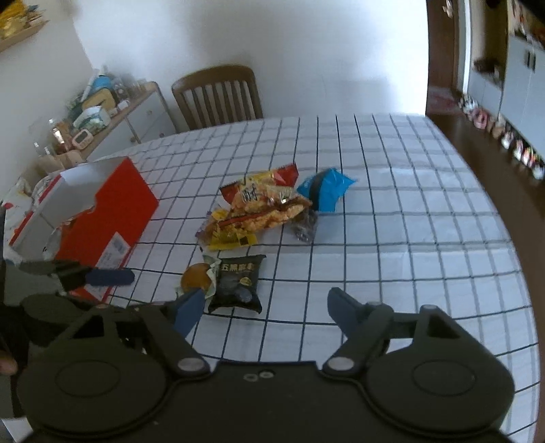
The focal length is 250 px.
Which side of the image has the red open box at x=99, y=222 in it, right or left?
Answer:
Left
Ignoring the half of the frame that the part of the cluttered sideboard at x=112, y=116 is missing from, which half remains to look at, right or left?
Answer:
Left
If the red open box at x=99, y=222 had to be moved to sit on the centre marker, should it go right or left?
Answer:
Right
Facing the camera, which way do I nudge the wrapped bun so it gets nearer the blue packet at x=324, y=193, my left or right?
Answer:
Left
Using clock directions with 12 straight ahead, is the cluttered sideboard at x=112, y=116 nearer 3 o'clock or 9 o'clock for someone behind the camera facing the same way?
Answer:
9 o'clock
